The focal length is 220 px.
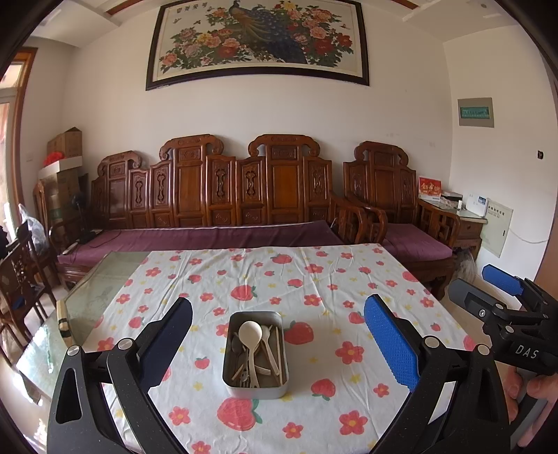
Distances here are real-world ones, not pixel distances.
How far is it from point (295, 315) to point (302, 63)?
1671 millimetres

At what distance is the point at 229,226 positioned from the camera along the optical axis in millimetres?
1486

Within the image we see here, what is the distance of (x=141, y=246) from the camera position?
1152 mm

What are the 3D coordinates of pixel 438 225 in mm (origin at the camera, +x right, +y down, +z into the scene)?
(1199, -95, 1287)

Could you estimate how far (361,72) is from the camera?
1.252 metres

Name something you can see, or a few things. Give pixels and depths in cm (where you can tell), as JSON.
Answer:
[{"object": "armchair", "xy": [401, 210], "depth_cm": 157.2}, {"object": "cream ladle", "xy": [249, 331], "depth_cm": 45.4}, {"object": "glass-topped table", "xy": [104, 276]}, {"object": "carved wooden sofa", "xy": [216, 195], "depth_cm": 148.2}, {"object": "tablecloth", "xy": [313, 279], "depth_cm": 70.9}, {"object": "grey metal box", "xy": [233, 353], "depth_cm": 42.6}]

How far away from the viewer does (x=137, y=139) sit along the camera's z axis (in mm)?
1342

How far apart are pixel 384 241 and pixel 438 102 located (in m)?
1.648

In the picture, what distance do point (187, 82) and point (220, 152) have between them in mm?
673

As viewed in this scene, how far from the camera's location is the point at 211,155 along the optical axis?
1426 mm

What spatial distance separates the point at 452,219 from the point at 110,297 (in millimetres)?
1951

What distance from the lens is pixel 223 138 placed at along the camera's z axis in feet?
4.692

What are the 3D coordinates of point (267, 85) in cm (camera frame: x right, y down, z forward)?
(-8.2, -113.1, 130.0)

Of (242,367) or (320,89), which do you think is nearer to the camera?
(242,367)

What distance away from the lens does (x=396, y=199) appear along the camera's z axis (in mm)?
1566

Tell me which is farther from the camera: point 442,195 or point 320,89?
point 442,195

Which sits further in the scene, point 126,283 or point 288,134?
point 288,134

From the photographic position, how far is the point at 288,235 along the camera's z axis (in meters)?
1.332
